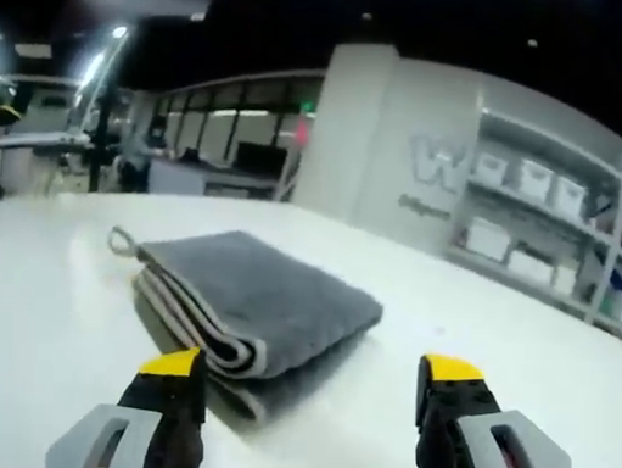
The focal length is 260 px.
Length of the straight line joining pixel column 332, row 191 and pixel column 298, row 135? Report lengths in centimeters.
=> 72 centimeters
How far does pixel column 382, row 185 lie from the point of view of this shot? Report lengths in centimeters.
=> 259 centimeters
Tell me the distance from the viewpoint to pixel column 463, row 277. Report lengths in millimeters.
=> 639 millimeters
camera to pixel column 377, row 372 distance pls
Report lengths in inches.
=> 7 inches
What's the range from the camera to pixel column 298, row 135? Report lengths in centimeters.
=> 266 centimeters
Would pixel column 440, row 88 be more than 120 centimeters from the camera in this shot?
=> yep
